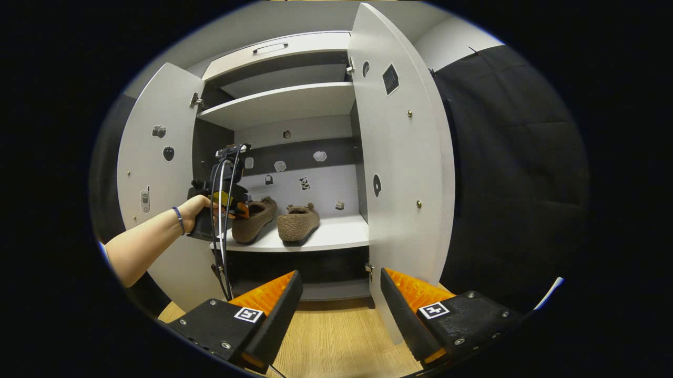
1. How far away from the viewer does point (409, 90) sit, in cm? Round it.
around 12 centimeters
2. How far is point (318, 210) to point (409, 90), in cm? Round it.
around 63 centimeters
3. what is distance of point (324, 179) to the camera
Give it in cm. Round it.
around 68 centimeters
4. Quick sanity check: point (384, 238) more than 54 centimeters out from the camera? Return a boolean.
false
